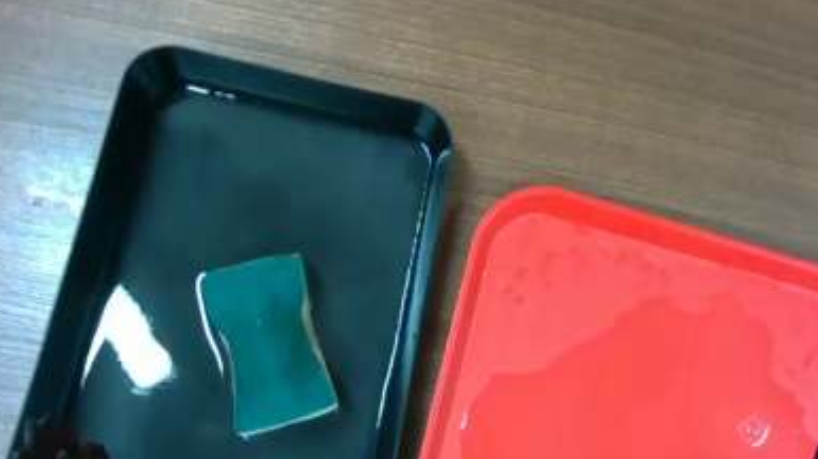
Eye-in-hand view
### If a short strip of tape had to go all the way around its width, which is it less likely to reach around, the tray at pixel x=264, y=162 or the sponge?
the tray

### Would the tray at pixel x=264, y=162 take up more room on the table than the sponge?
yes

